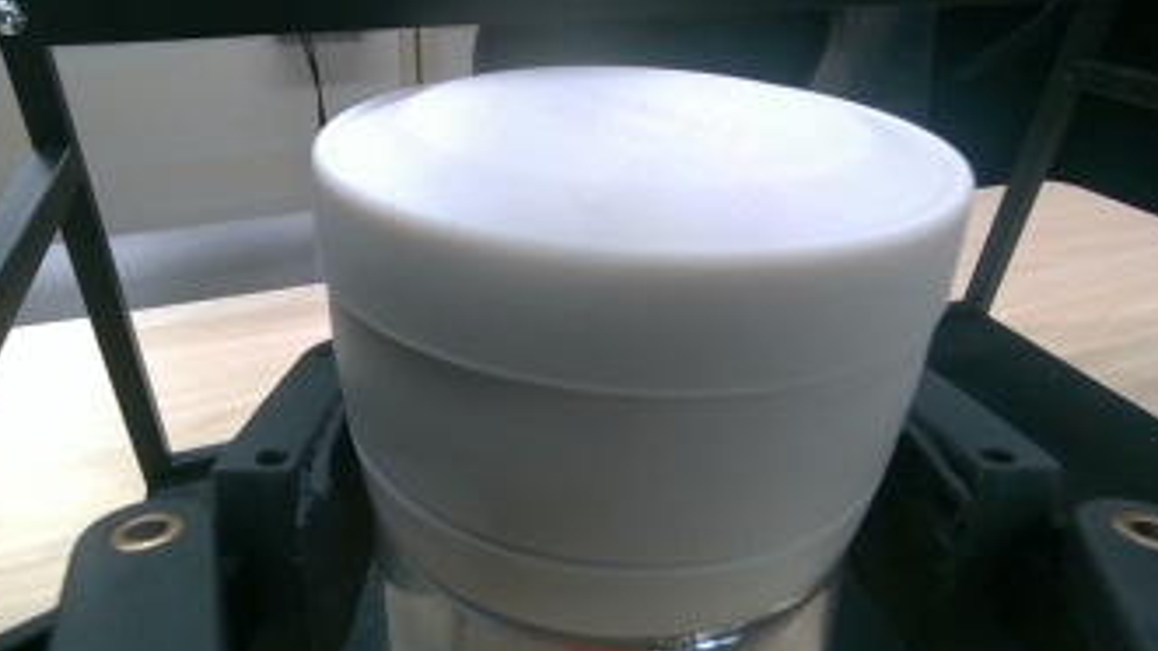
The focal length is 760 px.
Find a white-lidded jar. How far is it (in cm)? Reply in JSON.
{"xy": [638, 250], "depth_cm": 5.3}
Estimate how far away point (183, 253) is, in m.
1.53
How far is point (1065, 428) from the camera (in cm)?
37.7
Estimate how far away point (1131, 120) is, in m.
1.30
